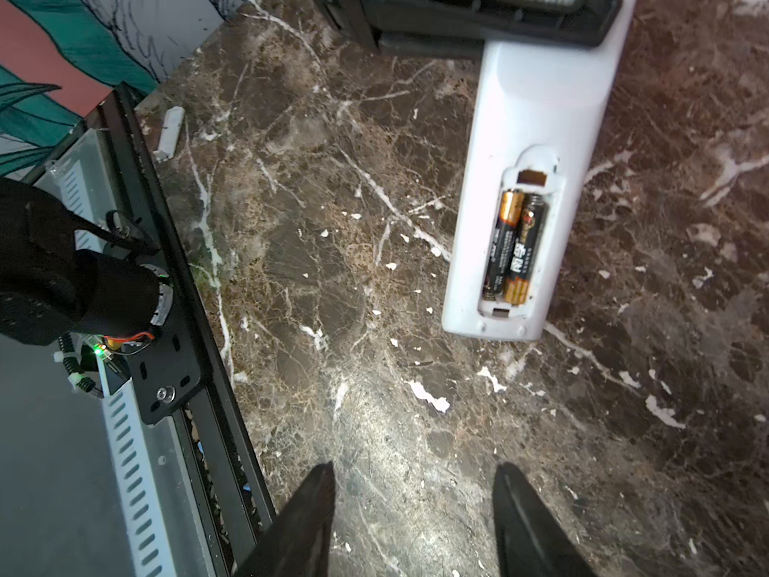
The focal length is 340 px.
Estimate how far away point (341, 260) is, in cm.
27.6
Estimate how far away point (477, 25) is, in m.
0.106
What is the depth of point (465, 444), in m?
0.216
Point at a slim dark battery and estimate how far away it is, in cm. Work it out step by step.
Location: (504, 234)
Opposite edges: (489, 299), (514, 190)
Apparent size = √((514 − 489)² + (299 − 190)²) = 112 px
Real size ≈ 4.5 cm
Depth = focal length × real size / apparent size = 340 × 4.5 / 112 = 13.7 cm
